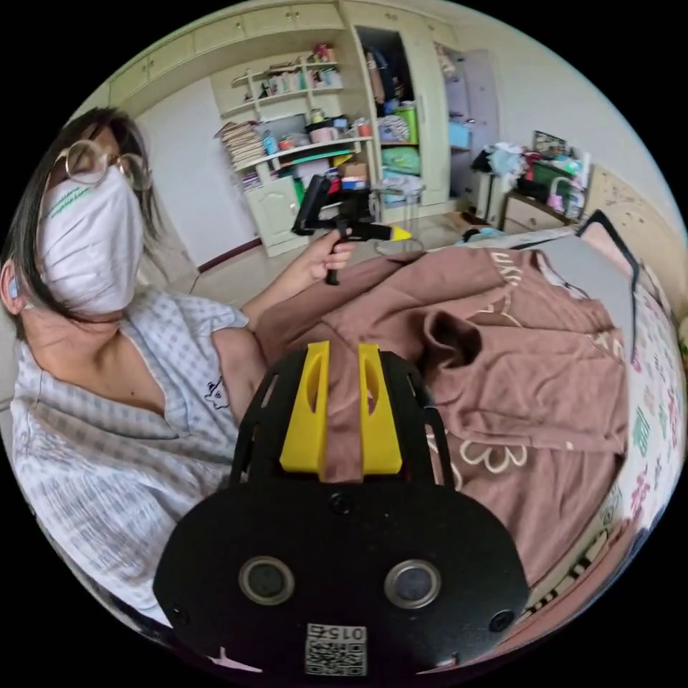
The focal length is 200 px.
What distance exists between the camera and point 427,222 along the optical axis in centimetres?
179.0

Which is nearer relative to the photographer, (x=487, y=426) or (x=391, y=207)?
(x=487, y=426)

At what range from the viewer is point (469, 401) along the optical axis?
20.6 cm

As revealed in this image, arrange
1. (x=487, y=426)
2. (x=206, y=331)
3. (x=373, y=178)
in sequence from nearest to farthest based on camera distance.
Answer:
(x=487, y=426) < (x=206, y=331) < (x=373, y=178)

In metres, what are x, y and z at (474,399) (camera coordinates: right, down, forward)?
(0.156, 0.063, 0.207)

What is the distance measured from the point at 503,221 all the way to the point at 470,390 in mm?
1999

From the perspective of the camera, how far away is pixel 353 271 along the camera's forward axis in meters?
0.412

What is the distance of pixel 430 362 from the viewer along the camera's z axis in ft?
0.779

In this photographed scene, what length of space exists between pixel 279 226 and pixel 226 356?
170.0 cm

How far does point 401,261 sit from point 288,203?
62.81 inches

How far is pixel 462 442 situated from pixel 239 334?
41.2cm

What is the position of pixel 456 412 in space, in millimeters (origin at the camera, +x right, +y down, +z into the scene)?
(127, 74, 201)

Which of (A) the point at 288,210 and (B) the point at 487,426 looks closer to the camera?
(B) the point at 487,426

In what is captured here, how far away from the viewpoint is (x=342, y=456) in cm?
19.6

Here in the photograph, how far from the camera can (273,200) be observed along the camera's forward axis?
54.66 inches

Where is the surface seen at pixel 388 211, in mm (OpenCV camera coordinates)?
(458, -1404, 1777)

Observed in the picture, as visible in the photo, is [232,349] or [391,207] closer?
[232,349]

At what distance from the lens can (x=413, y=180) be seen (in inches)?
36.55

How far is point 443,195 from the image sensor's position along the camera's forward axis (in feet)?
5.796

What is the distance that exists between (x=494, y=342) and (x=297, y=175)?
2.146 meters

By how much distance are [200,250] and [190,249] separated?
126 millimetres

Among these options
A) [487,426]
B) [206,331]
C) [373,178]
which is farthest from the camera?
[373,178]

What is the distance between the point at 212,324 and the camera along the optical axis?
1.113 feet
